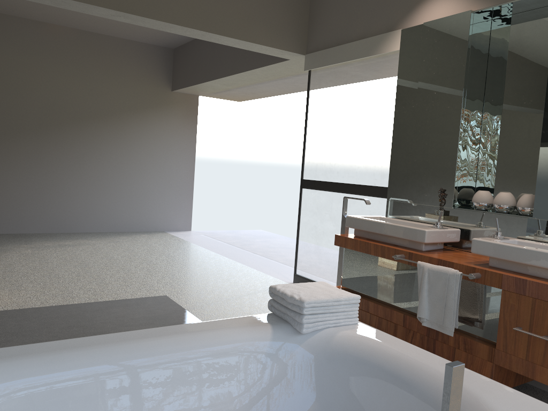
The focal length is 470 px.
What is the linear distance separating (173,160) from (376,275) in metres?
5.33

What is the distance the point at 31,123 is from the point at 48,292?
3.62 metres

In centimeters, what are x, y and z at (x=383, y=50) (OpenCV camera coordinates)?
(89, -122, 384)

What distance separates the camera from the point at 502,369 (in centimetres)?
255

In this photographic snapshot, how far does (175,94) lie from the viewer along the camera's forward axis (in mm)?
7826

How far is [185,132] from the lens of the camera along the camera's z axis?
7976 mm

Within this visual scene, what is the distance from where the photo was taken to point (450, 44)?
3285mm

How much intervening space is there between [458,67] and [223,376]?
256cm

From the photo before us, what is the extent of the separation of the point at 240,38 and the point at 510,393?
365 centimetres

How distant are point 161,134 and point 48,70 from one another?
1868 millimetres

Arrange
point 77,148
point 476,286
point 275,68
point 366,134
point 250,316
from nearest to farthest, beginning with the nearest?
point 250,316 → point 476,286 → point 275,68 → point 366,134 → point 77,148

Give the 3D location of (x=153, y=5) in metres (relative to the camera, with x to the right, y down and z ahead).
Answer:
(-0.98, -1.59, 3.86)

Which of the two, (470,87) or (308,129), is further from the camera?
(308,129)

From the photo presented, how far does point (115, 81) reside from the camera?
23.9 ft

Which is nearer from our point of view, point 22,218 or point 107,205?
point 22,218

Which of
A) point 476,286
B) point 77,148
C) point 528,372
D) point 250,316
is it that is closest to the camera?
point 250,316

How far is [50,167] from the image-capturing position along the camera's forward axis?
272 inches

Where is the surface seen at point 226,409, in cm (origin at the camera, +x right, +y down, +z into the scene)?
(-18, 79, 180)

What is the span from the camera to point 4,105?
6.51m

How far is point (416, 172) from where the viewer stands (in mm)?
3516

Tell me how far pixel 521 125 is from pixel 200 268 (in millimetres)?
3507

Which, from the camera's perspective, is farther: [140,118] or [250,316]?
[140,118]

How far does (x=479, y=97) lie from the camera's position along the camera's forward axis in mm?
3297
